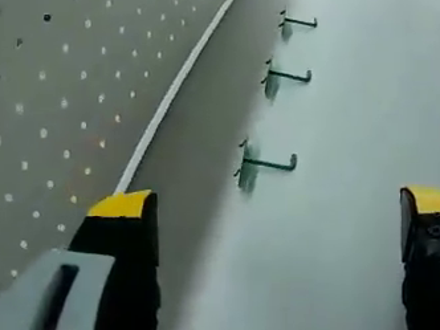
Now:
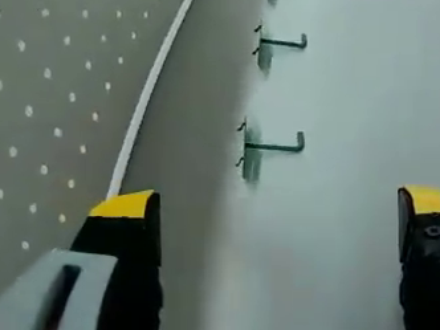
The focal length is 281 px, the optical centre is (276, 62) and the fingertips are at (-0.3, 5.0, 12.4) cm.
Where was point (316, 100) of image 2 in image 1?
[313, 128]
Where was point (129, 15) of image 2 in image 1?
[157, 36]
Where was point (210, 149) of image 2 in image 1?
[213, 160]
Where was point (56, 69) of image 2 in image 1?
[91, 73]
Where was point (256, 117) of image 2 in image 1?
[258, 137]
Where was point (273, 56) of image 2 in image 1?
[280, 86]
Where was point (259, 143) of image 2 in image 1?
[256, 159]
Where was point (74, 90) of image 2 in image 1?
[104, 93]
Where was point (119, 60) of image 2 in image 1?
[145, 74]
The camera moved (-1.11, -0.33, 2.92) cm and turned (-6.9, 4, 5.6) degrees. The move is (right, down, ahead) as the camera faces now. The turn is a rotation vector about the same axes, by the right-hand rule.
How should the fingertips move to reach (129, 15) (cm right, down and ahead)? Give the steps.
In image 1: (157, 36)
Lens distortion: too large to triangulate
Depth by eye: about 20.5 cm
Right of the camera: about -12.0 cm
Down from the camera: about -3.9 cm
From the fingertips = (right, down, depth) - fingertips = (-12.0, -3.9, 20.5) - (-0.3, 5.0, 12.4) = (-11.7, -8.9, 8.1) cm
Between the fingers? no
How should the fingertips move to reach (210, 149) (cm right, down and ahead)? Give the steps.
In image 1: (213, 160)
Lens distortion: too large to triangulate
Depth by eye: about 19.7 cm
Right of the camera: about -4.9 cm
Down from the camera: about 6.4 cm
From the fingertips = (right, down, depth) - fingertips = (-4.9, 6.4, 19.7) - (-0.3, 5.0, 12.4) = (-4.6, 1.4, 7.3) cm
Between the fingers? no
